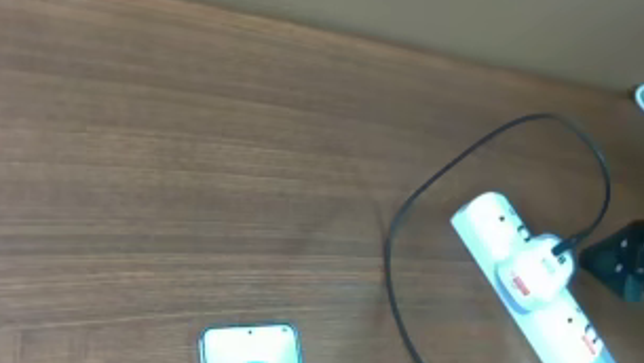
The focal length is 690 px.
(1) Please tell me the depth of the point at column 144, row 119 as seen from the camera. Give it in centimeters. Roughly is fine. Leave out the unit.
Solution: 52
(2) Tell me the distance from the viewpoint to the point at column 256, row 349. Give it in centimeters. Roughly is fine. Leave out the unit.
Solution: 47
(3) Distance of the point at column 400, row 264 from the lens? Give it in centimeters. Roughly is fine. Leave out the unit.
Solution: 57
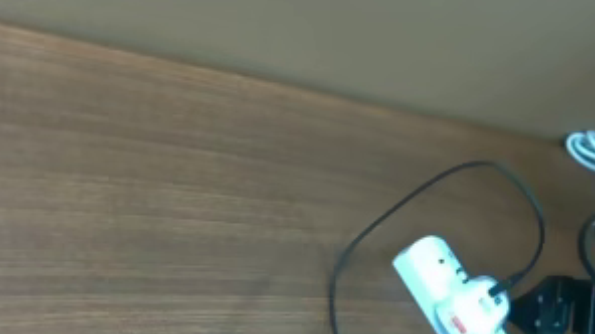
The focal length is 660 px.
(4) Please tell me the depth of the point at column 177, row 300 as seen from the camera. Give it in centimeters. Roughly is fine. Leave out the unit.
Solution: 49
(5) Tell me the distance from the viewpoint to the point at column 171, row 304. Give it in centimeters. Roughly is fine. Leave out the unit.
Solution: 49
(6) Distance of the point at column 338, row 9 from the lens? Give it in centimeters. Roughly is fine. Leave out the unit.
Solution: 61
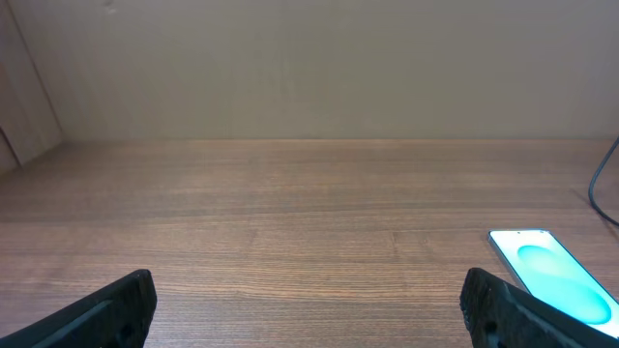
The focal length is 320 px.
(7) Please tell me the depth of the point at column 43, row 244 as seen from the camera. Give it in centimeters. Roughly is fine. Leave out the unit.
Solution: 38
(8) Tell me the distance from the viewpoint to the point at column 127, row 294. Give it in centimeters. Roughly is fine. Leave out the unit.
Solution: 8
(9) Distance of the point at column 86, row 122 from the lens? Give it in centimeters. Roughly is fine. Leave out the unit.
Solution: 65
